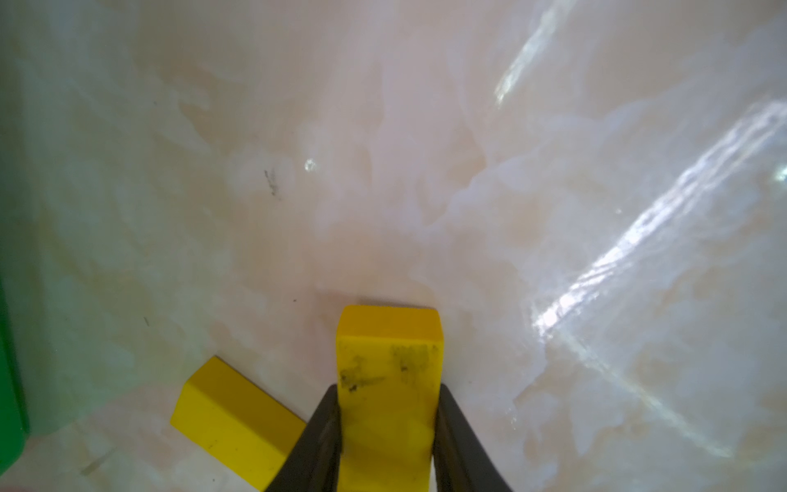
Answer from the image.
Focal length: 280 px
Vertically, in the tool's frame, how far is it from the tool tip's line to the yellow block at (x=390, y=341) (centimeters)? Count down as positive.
-3.1
